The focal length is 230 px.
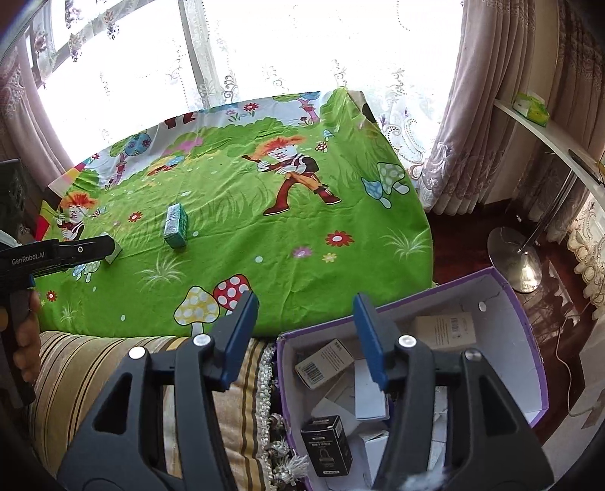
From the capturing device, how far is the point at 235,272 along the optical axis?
28.8 cm

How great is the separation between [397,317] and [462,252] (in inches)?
36.95

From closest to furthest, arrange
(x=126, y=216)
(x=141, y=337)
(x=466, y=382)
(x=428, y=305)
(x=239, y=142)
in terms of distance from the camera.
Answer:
(x=466, y=382)
(x=141, y=337)
(x=428, y=305)
(x=126, y=216)
(x=239, y=142)

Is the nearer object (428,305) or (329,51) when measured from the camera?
(428,305)

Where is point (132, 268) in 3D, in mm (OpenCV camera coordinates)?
(-285, 56, 301)

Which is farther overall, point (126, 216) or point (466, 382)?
point (126, 216)

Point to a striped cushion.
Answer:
(114,363)

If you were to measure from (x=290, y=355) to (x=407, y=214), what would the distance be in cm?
24.5

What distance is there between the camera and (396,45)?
544mm

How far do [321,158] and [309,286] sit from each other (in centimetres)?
27.9

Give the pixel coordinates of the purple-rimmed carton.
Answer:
(529, 340)

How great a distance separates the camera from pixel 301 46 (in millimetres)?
535

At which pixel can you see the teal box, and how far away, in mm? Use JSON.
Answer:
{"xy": [175, 226], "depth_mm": 308}

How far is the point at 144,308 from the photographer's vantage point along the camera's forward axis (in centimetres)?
25.7

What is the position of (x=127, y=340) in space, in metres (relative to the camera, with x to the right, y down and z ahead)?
(-0.205, 0.122, 0.188)

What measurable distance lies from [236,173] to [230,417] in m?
0.406

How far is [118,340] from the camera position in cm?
18.9

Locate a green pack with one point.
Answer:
(531, 106)

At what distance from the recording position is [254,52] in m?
0.530

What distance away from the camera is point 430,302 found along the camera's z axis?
0.867 feet

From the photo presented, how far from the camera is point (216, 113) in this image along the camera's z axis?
0.588 m
